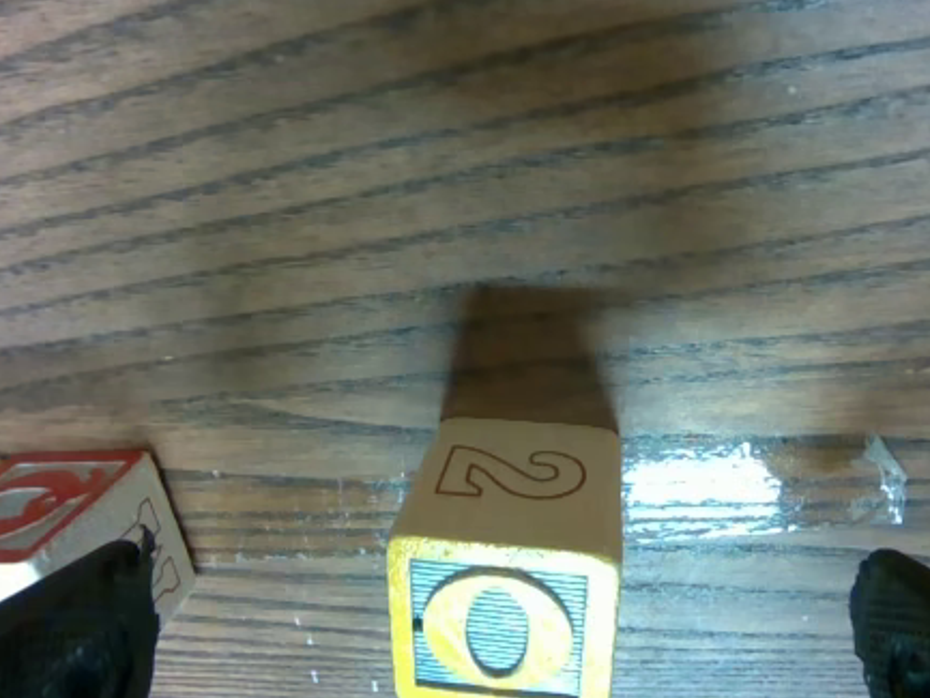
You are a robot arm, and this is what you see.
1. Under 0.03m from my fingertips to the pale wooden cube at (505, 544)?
yes
